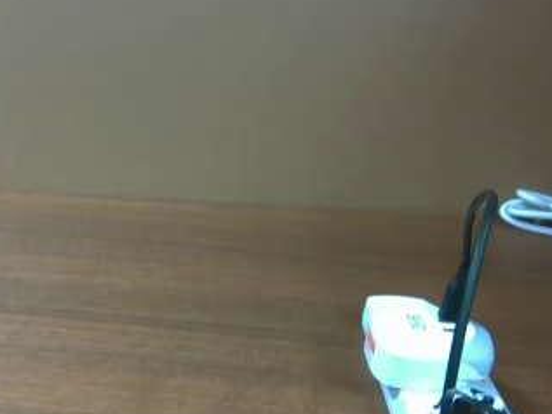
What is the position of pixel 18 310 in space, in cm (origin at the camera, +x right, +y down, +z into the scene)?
(-20.1, 8.2, 41.5)

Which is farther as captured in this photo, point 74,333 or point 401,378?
point 74,333

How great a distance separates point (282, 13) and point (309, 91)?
0.274 ft

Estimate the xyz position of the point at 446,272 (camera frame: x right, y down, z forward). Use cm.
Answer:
(15.2, 6.0, 55.2)

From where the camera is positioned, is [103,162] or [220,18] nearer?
[220,18]

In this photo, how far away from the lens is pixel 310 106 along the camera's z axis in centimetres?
61.0

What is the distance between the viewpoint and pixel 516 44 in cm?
60.3

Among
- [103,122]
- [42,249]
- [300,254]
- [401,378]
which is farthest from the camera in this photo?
[103,122]

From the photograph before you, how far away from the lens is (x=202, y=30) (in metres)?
0.57

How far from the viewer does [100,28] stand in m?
0.56

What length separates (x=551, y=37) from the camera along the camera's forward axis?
60.3 cm

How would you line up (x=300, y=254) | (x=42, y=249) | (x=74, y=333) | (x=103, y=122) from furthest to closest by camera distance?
(x=103, y=122) > (x=300, y=254) > (x=42, y=249) > (x=74, y=333)

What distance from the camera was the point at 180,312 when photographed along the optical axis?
17.45 inches

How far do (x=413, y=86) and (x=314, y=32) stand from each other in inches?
4.61

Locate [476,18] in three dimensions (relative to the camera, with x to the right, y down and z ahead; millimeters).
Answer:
(188, -182, 588)

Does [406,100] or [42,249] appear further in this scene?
[406,100]

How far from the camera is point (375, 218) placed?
2.128ft

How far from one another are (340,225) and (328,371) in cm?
24.5

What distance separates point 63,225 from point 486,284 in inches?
15.93

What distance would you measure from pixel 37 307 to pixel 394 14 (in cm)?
43.1

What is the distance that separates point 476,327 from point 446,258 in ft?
0.70

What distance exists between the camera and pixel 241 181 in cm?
63.8

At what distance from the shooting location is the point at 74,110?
1.924 feet
